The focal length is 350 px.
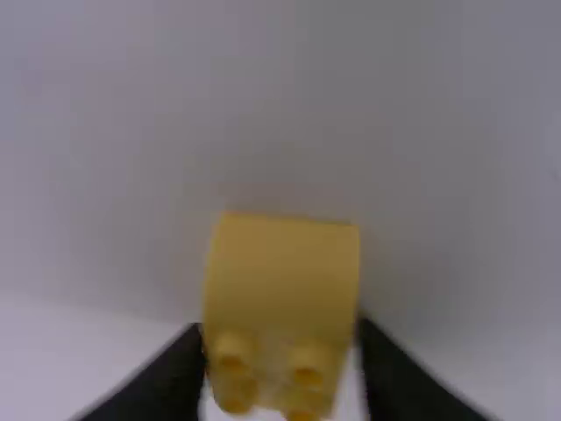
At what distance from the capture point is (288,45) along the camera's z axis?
0.059 meters

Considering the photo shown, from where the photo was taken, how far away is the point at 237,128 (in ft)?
0.224

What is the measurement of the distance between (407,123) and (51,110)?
0.073 m

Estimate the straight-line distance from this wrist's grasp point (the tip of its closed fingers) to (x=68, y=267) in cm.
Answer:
6.5

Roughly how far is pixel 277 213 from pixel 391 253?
2.8 centimetres

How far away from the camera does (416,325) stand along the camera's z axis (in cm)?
9.0

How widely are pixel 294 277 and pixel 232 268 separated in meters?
0.013

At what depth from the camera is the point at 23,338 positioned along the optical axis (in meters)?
0.123

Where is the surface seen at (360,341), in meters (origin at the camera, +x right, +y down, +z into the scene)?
(0.021, 0.033, 0.090)

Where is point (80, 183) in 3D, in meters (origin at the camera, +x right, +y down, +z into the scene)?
(-0.048, -0.007, 0.081)

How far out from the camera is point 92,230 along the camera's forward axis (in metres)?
0.089

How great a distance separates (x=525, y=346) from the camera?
3.47 inches

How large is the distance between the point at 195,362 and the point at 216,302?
20 millimetres

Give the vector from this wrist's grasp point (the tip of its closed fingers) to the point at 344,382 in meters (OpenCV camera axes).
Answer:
(0.019, 0.018, 0.012)

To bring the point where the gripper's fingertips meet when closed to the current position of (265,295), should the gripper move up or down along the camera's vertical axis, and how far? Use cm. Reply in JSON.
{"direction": "up", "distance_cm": 1.9}

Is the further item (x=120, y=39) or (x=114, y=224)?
(x=114, y=224)

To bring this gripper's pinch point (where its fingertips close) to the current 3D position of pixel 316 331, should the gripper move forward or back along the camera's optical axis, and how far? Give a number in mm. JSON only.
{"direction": "back", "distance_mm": 26}

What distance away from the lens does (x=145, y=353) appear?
0.379 ft

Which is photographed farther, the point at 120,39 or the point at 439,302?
the point at 439,302

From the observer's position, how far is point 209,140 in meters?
0.070

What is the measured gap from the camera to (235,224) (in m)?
0.077

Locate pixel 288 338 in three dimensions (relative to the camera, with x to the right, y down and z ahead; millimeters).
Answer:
(1, 25, 70)

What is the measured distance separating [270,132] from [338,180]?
17 millimetres
